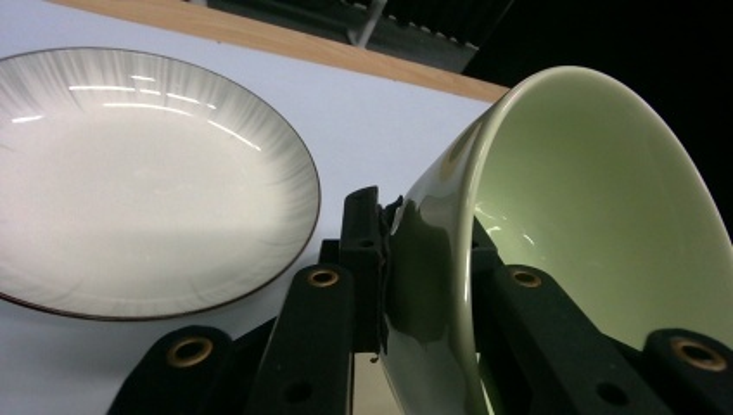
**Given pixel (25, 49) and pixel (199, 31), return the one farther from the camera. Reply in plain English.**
Pixel (199, 31) is deeper.

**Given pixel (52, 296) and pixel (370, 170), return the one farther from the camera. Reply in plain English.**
Pixel (370, 170) is deeper.

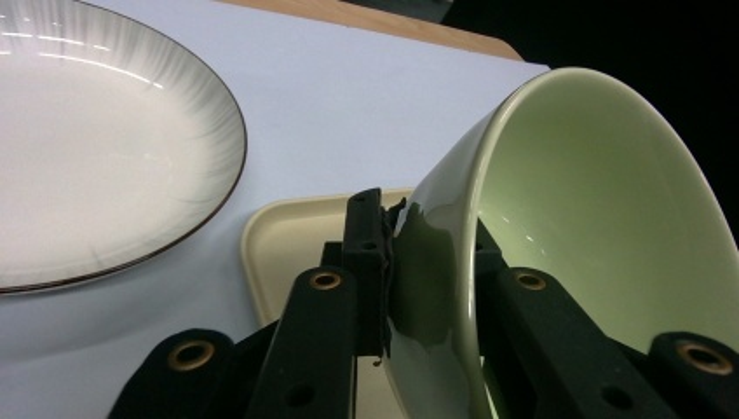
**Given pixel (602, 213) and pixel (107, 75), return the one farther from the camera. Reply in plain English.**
Pixel (107, 75) is deeper.

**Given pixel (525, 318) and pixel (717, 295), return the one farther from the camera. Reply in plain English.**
Pixel (717, 295) is deeper.

